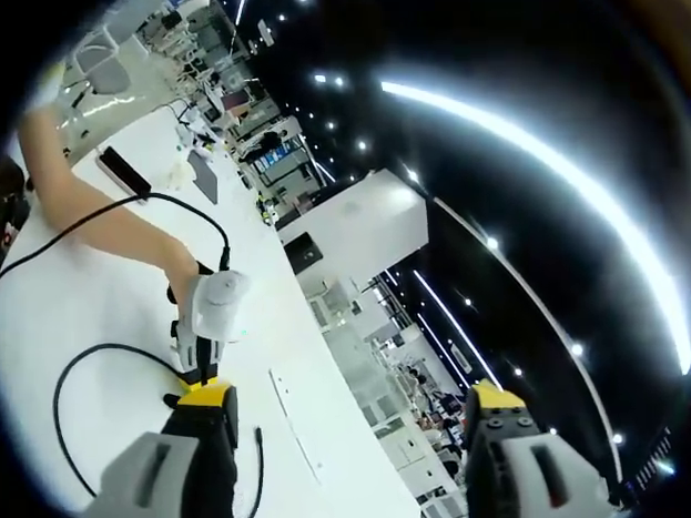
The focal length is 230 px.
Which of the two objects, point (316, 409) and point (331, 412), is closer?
point (316, 409)

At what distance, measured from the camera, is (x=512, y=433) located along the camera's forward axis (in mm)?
47

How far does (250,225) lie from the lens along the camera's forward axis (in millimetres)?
1079

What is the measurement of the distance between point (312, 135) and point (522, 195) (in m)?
4.779

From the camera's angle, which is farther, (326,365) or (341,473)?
(326,365)

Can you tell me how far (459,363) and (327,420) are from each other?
515.1 cm

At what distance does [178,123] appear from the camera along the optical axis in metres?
0.693

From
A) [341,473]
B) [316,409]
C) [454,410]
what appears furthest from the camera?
[454,410]

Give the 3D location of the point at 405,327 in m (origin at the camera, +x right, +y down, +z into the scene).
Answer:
(1.365, 1.556, 5.031)

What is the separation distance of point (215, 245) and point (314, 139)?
17.769 feet

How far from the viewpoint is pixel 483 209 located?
9.011 feet

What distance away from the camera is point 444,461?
7.812 ft

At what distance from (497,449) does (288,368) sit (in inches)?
25.06

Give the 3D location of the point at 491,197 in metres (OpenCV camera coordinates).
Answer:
(1.866, -0.819, 2.506)

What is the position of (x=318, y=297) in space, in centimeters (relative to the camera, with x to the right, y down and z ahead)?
(-34.1, 49.6, 294.6)

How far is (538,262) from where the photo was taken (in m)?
2.213

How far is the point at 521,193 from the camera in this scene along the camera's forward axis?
2038 mm

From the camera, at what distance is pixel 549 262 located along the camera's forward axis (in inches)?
80.51

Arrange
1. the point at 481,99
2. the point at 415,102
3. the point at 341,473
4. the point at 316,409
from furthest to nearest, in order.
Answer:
the point at 415,102 → the point at 481,99 → the point at 316,409 → the point at 341,473

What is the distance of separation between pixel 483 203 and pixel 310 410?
3.135 metres

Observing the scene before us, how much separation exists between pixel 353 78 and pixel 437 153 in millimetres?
2188

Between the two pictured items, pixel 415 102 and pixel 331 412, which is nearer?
pixel 331 412

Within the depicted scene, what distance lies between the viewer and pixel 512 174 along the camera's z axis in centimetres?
202.1
